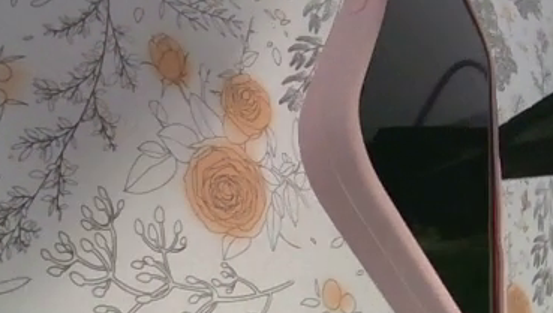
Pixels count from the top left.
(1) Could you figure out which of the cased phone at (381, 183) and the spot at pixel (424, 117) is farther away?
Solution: spot at pixel (424, 117)
